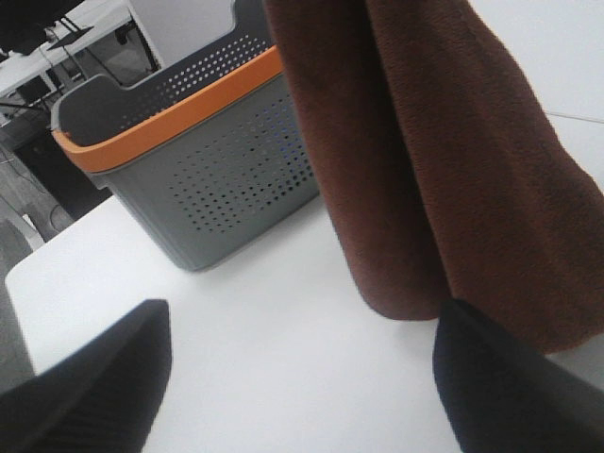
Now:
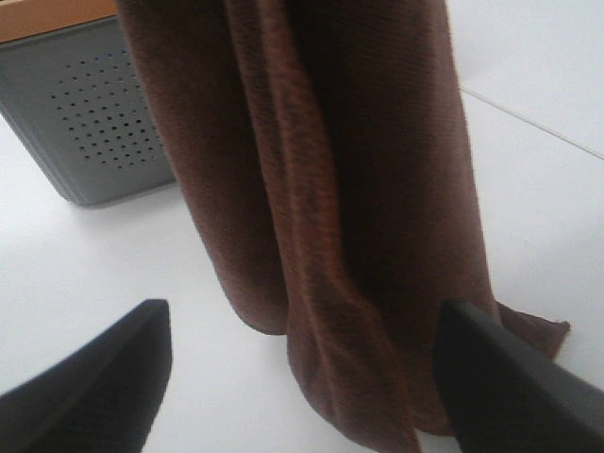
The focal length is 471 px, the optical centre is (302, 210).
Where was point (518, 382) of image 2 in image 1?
on the gripper
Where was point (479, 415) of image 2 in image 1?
on the gripper
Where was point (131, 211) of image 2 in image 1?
[237, 255]
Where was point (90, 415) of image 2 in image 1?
on the gripper
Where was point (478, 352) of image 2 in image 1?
on the gripper
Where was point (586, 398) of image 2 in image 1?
on the gripper
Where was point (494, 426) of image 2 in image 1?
on the gripper
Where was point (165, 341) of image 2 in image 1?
on the gripper
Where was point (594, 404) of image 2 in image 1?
on the gripper
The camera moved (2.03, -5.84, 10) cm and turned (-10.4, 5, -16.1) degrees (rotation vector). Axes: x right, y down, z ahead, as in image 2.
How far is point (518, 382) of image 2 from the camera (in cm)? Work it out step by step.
In image 1: it moves with the camera, so can't triangulate
Estimated depth ≈ 8.1 cm
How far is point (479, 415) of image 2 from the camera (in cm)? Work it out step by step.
In image 1: it moves with the camera, so can't triangulate
Estimated depth ≈ 9.6 cm
